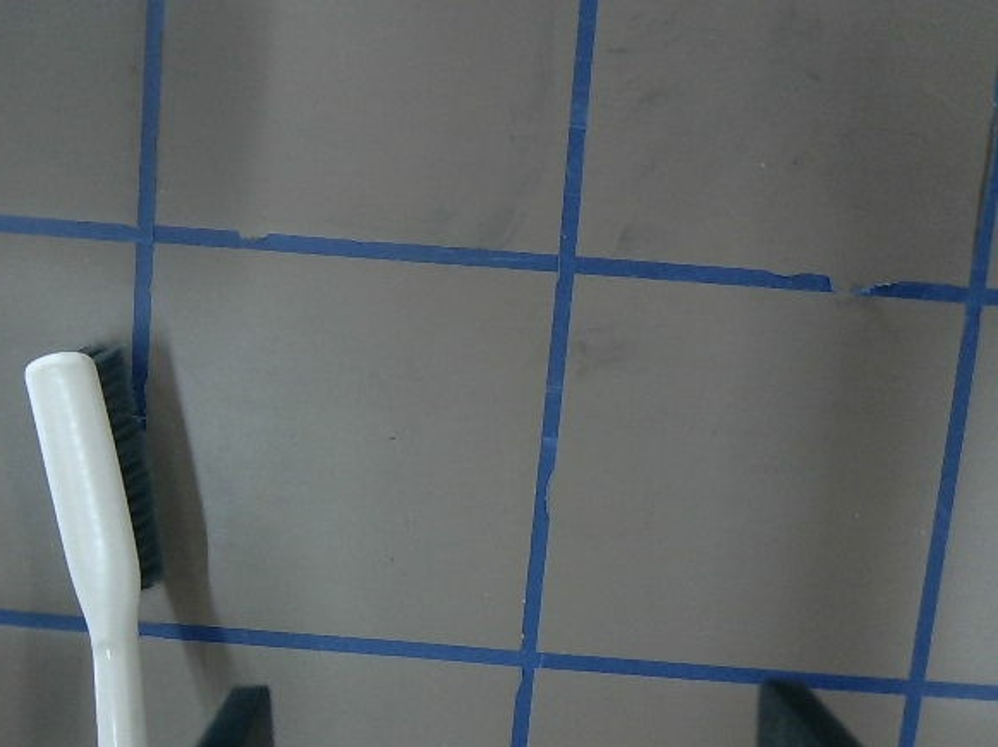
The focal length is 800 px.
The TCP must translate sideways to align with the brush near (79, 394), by 20.8 centimetres to the left.
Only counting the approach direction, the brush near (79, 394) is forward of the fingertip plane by 25.9 centimetres.
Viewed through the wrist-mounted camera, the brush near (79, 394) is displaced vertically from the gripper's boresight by 4.2 centimetres up.
